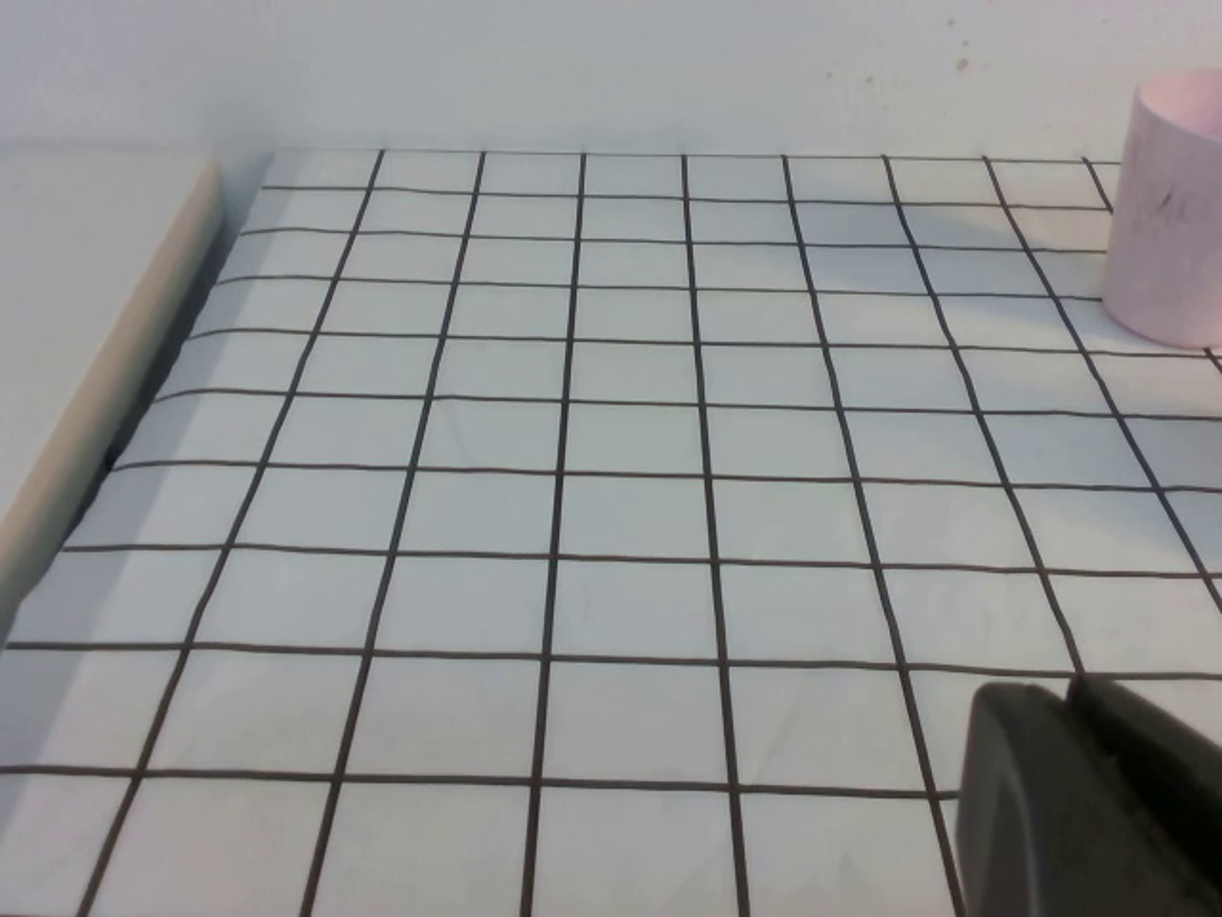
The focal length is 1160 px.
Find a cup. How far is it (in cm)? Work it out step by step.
Position in the image: (1169, 213)
Edges: (1161, 75), (1161, 344)
Size in pixels = 344 − 75 = 269 px
Actual size ≈ 10.3 cm
Depth = focal length × actual size ÷ size in pixels = 1160 × 10.3 ÷ 269 = 44.4 cm
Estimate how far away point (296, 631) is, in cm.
33.7
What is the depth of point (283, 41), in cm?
56.5
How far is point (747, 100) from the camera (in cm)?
58.1
